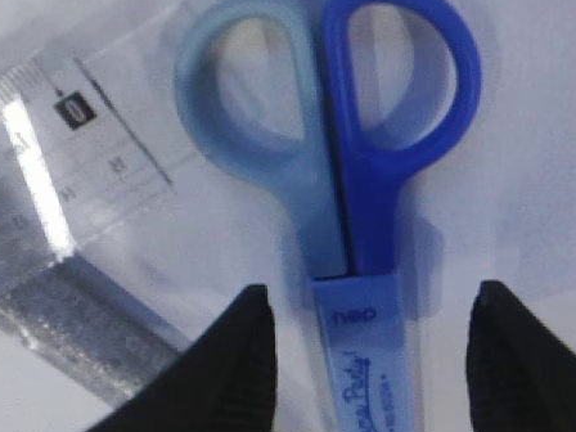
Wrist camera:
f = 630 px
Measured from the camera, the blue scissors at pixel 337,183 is 11.8 centimeters away.
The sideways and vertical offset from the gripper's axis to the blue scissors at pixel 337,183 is 0.6 centimeters left and 2.2 centimeters up.
